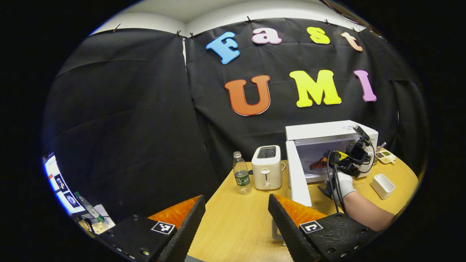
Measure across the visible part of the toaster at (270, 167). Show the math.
True size ≈ 11.2 cm
Endpoints: (252, 169), (281, 166)
Apparent size = sqrt((281 - 252)^2 + (169 - 166)^2) = 29 px
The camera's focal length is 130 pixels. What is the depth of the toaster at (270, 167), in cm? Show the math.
Depth = focal length * true size / apparent size = 130 * 11.2 / 29 = 50.2 cm
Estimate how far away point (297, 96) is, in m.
0.742
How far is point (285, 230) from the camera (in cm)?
8.1
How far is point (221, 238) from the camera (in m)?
0.289
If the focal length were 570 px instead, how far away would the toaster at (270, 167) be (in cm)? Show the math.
Depth = focal length * true size / apparent size = 570 * 11.2 / 29 = 220.1 cm
